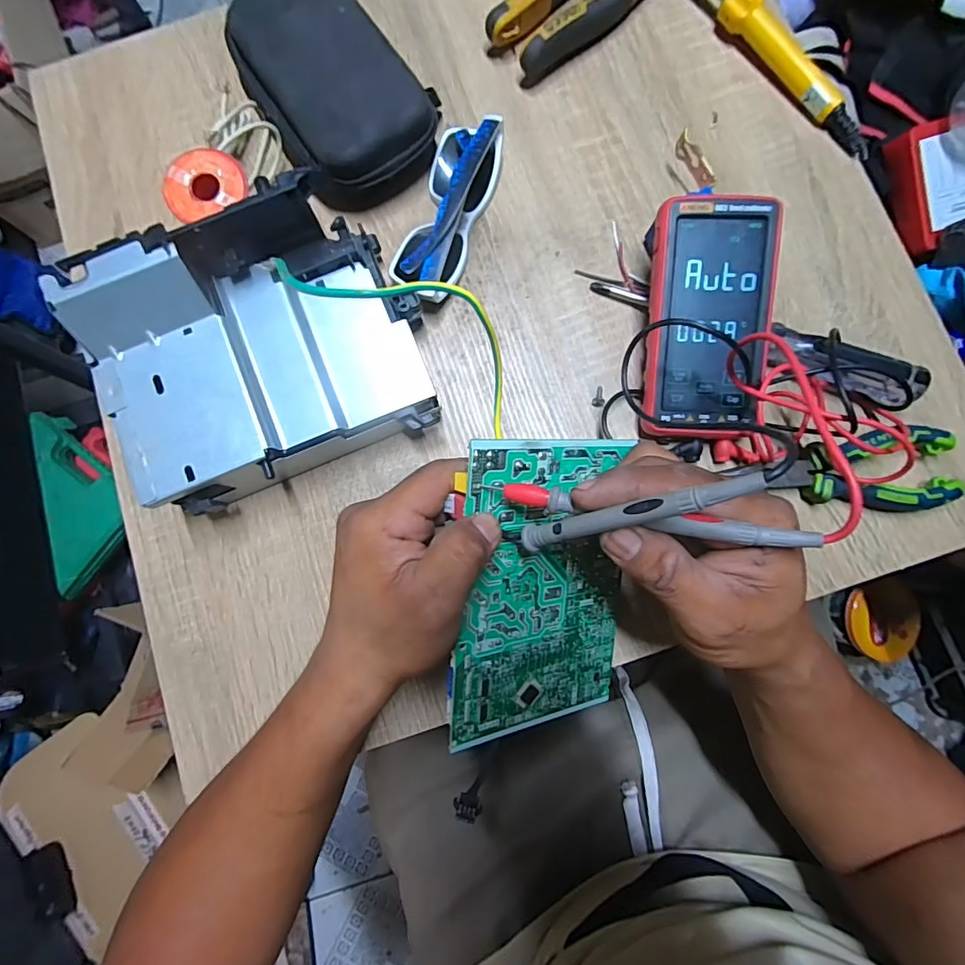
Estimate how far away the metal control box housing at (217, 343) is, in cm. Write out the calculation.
Edge pixels: (103, 418), (414, 299)
Real size ≈ 21.1 cm
Size in the image = √((414 − 103)² + (418 − 299)²) = 333 px
Focal length ≈ 480 px
Depth = focal length × real size / size in the image = 480 × 21.1 / 333 = 30.4 cm
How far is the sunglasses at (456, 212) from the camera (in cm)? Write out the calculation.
Edge pixels: (487, 115), (421, 281)
Real size ≈ 12.8 cm
Size in the image = √((487 − 421)² + (281 − 115)²) = 179 px
Depth = focal length × real size / size in the image = 480 × 12.8 / 179 = 34.3 cm
